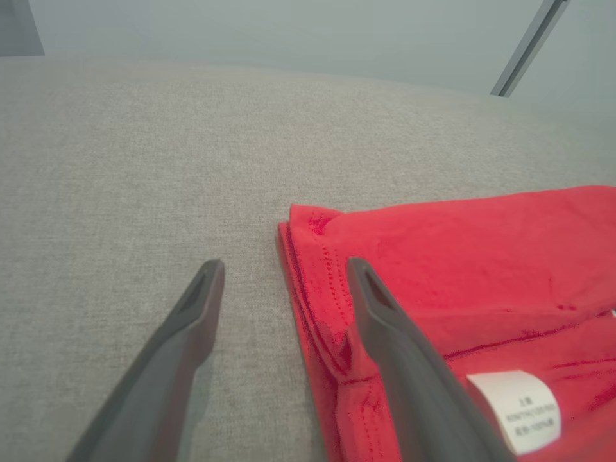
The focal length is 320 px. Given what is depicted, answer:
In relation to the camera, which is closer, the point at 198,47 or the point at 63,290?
the point at 63,290

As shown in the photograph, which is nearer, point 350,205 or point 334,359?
point 334,359

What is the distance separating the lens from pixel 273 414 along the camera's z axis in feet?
0.397

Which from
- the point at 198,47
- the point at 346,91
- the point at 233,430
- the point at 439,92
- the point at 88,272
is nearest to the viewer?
the point at 233,430

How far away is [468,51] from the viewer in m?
0.663

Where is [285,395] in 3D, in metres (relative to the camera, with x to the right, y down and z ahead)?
(-0.009, 0.065, 0.126)

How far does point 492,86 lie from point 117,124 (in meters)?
0.804

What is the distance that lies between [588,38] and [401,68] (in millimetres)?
435

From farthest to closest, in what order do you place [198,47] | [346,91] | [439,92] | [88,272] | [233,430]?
1. [198,47]
2. [439,92]
3. [346,91]
4. [88,272]
5. [233,430]

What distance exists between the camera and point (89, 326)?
0.412 feet

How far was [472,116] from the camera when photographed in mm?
334

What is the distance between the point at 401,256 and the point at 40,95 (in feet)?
0.962

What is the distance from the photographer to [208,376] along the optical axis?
12.3cm

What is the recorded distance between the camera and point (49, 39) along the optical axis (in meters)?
0.480

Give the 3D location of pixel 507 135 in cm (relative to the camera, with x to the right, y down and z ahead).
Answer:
(19.5, -9.4, 31.7)

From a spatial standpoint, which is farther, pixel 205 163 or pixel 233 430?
pixel 205 163

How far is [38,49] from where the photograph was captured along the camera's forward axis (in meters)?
0.481

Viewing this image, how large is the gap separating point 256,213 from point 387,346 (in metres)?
0.121

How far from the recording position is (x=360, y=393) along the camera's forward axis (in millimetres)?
122

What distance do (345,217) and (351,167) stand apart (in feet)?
0.212

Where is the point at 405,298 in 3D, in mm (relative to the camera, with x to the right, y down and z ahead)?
(46, 32, 153)

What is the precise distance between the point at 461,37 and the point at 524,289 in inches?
25.88

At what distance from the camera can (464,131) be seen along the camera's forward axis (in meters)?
0.303
